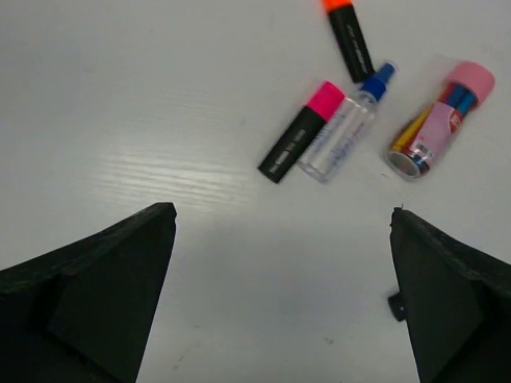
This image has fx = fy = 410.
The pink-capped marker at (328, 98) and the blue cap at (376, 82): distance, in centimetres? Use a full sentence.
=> In the real scene, the pink-capped marker at (328, 98) and the blue cap at (376, 82) are separated by 4.7 cm, point to point.
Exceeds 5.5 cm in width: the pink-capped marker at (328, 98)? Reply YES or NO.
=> NO
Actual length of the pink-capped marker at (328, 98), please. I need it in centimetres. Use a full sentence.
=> The maximum extent of the pink-capped marker at (328, 98) is roughly 10.3 cm.
